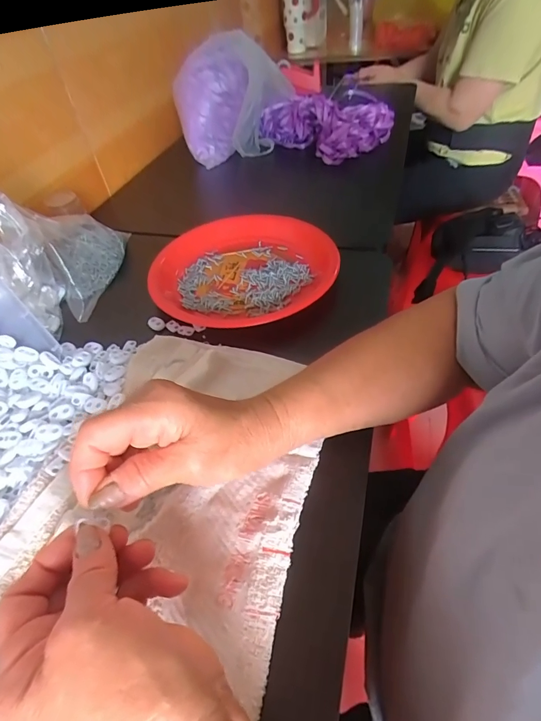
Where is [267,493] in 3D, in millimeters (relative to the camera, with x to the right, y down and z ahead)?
(-3, 101, 297)

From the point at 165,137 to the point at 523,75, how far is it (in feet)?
2.950

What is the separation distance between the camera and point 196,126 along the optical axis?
719 millimetres

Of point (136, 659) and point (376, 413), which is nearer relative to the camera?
point (136, 659)

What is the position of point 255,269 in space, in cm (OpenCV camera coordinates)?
(-1.9, -11.5, 49.7)

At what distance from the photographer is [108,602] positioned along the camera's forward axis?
0.584ft

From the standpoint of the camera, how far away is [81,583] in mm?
189

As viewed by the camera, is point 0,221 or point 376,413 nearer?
point 376,413

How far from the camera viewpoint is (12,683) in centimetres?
16.1

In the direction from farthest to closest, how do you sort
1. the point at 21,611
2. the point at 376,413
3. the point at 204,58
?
the point at 204,58 → the point at 376,413 → the point at 21,611

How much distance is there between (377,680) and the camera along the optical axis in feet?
1.090

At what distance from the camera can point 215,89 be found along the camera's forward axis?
0.687 m

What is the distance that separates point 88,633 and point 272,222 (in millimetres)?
489

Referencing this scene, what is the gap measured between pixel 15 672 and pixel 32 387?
0.270 m

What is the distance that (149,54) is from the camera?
86.1cm

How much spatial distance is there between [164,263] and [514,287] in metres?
0.344

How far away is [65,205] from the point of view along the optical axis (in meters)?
0.551

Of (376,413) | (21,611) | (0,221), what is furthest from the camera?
(0,221)

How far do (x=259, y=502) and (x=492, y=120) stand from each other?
47.14 inches

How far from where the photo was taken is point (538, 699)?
0.169 m

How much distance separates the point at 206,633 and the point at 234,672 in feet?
0.089

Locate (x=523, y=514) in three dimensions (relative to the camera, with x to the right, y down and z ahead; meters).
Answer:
(0.135, 0.082, 0.210)

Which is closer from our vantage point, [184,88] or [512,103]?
[184,88]
